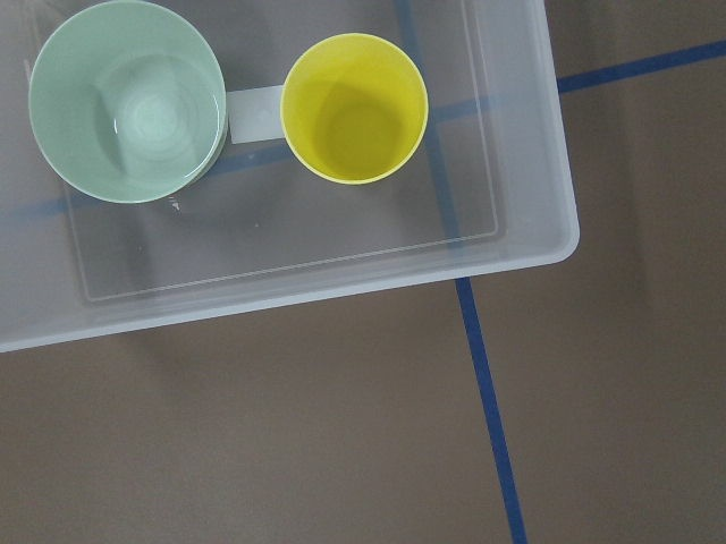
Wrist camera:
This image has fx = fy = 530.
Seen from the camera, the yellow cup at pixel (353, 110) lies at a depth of 34.9 centimetres.
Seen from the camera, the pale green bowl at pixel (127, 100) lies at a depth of 35.6 centimetres.
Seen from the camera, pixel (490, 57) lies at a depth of 34.0 centimetres.
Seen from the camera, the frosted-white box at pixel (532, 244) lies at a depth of 30.0 centimetres.
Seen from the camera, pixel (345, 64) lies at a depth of 30.0 centimetres.
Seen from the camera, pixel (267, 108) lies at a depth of 35.6 centimetres.
